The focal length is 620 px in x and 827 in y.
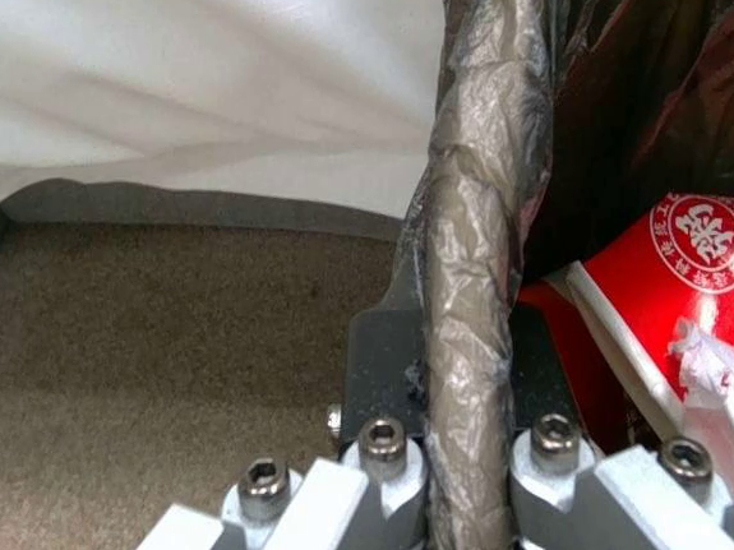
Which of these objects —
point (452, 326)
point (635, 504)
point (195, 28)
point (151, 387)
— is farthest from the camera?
point (151, 387)

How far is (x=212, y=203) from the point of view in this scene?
0.555m

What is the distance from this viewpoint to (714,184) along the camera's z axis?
22.2 cm

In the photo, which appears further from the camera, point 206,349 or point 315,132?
point 206,349

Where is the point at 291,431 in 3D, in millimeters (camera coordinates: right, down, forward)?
(-58, 91, 488)

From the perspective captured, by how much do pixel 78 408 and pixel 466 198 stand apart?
47.9 centimetres

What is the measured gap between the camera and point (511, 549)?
0.327 feet

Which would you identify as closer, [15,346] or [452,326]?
[452,326]

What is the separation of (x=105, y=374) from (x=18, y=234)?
0.522 ft

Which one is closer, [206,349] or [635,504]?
[635,504]

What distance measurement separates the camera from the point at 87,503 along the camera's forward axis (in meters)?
0.474

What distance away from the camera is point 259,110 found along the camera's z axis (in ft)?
0.865

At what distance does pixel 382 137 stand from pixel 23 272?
17.33 inches

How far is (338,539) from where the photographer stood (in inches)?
3.35

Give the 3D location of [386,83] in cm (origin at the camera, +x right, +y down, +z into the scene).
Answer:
(0.8, -5.9, 25.4)

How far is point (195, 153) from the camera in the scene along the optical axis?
0.293 m

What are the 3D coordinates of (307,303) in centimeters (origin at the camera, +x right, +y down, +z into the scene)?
(-5.2, 1.8, 54.1)

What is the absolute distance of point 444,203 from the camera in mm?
111

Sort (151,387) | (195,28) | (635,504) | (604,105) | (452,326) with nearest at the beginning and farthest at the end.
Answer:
(635,504) → (452,326) → (604,105) → (195,28) → (151,387)

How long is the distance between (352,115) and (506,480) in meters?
0.180

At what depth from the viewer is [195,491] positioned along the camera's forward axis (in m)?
0.473

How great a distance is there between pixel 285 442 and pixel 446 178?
39.8cm

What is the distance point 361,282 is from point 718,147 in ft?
1.182
